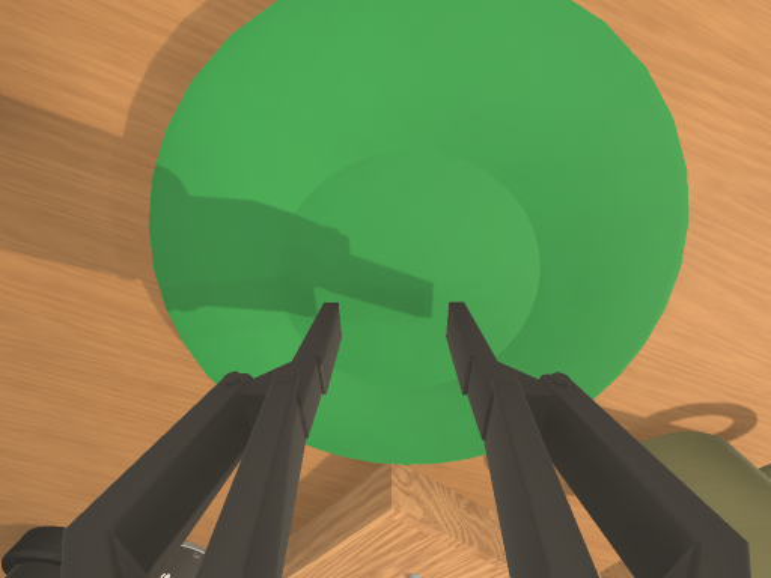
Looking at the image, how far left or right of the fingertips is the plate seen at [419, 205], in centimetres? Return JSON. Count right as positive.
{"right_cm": 1.0}
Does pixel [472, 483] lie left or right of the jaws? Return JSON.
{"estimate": "right"}
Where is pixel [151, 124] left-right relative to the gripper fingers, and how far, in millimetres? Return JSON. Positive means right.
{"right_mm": -96}
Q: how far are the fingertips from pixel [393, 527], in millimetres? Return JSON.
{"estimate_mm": 206}
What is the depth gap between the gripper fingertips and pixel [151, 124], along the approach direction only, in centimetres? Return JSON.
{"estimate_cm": 1.6}
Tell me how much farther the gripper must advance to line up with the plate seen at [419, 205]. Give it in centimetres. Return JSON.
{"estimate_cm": 1.1}
